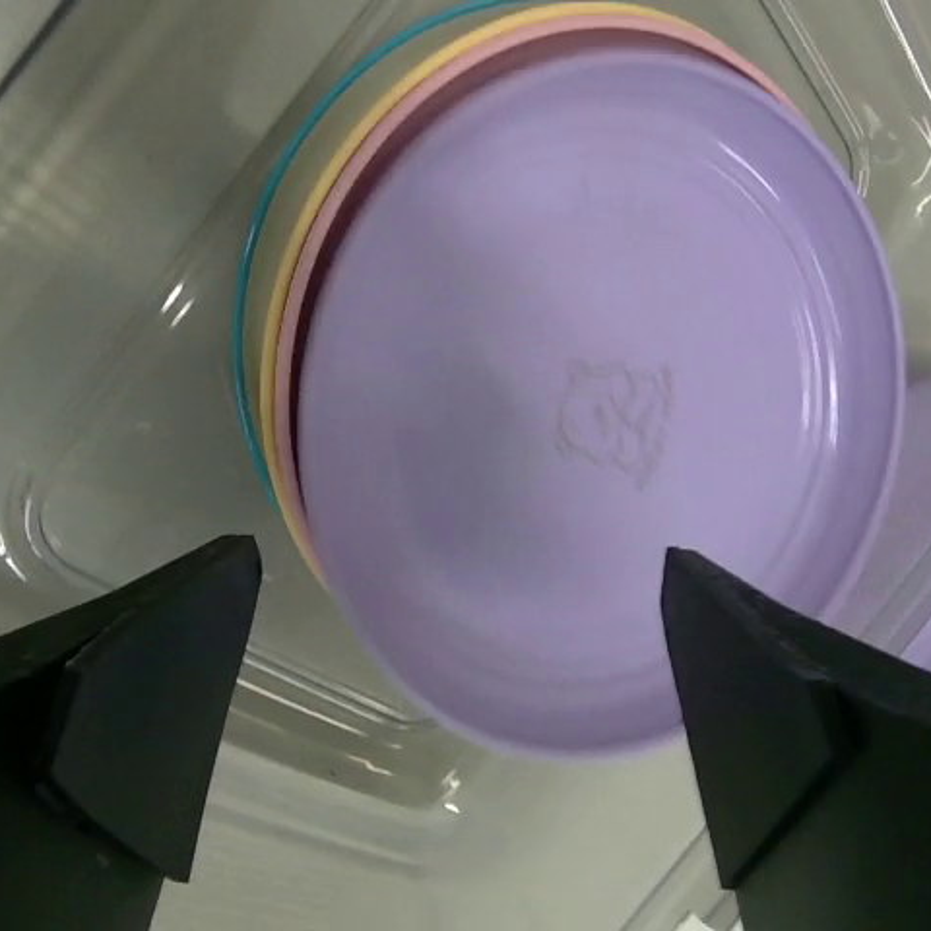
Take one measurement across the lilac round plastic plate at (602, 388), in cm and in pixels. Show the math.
Physical size ≈ 18.2 cm
Edges: (342, 606), (847, 181)
Size in pixels = sqrt((847 - 342)^2 + (606 - 181)^2) = 660 px
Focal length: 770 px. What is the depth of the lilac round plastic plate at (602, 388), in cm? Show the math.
Distance = focal length * physical size / size in pixels = 770 * 18.2 / 660 = 21.2 cm
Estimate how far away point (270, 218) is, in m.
0.214
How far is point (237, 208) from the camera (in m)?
0.213
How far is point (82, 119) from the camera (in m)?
0.192
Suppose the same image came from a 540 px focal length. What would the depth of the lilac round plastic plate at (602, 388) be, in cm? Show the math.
Distance = focal length * physical size / size in pixels = 540 * 18.2 / 660 = 14.9 cm
